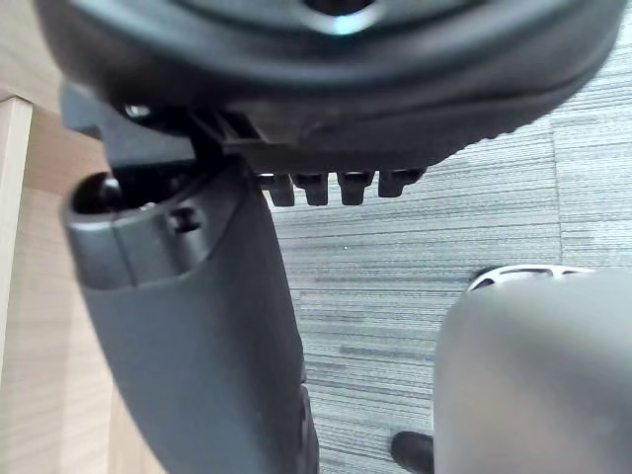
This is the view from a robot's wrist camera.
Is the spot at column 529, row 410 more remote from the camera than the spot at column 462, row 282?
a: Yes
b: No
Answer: b
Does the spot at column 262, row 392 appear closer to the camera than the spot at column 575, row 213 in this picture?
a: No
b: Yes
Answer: b
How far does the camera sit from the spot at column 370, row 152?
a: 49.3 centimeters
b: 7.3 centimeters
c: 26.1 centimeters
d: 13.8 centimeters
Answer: b
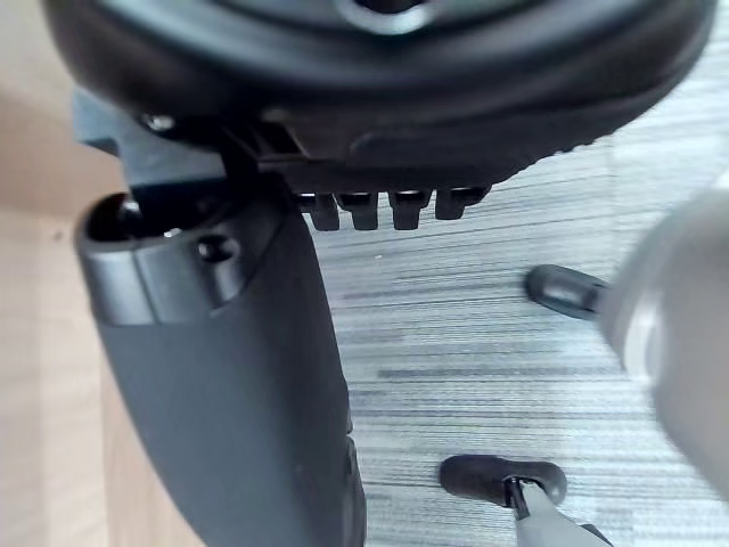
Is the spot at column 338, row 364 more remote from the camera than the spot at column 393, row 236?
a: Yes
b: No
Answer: b
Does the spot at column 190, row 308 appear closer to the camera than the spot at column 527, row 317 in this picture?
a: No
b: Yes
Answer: b
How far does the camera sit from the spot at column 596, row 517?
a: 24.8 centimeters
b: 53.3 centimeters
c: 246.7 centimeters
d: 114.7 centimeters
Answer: b
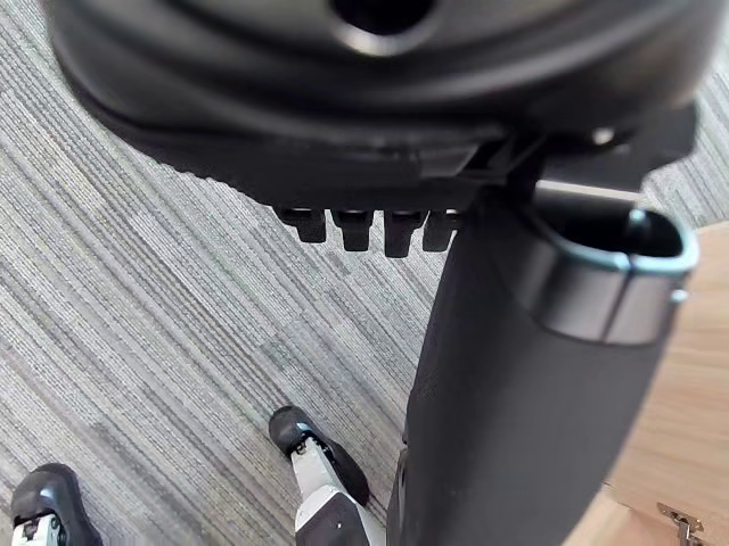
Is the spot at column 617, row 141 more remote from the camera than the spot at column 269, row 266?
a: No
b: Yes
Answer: a
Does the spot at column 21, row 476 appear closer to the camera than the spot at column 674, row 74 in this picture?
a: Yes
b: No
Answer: b
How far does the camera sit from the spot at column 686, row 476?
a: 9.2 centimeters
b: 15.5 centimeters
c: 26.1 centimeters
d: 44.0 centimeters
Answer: d
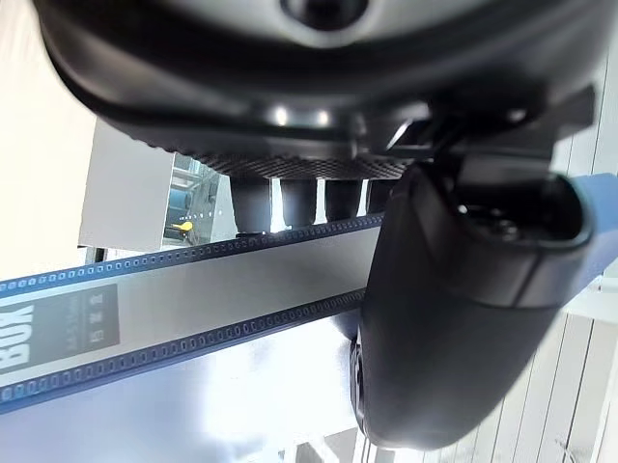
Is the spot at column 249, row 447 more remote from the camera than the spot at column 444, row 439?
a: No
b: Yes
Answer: b
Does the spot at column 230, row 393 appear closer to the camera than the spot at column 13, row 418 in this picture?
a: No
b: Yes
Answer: a
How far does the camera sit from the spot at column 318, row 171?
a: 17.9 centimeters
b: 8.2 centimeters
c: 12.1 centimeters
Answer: b
